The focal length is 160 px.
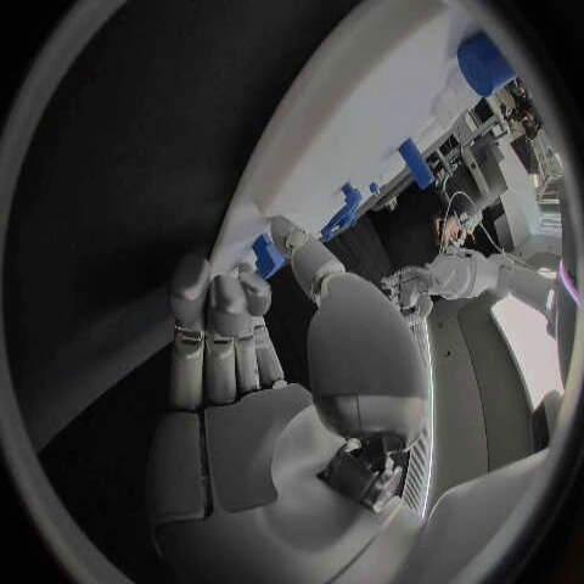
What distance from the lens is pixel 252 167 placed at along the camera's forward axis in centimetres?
6.1

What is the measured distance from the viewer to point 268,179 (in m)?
0.061

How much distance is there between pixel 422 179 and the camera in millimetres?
99

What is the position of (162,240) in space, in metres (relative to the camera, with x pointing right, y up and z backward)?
(-0.057, 0.019, -0.061)

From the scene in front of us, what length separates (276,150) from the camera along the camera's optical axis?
54mm

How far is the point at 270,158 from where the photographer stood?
56mm

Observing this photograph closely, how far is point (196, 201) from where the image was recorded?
0.198ft

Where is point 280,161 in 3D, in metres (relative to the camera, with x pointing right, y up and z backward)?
(-0.002, 0.040, -0.055)

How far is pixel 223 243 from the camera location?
0.320ft

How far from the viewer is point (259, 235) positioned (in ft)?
0.409

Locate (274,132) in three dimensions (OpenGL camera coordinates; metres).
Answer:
(-0.004, 0.047, -0.050)

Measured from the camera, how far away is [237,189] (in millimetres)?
72
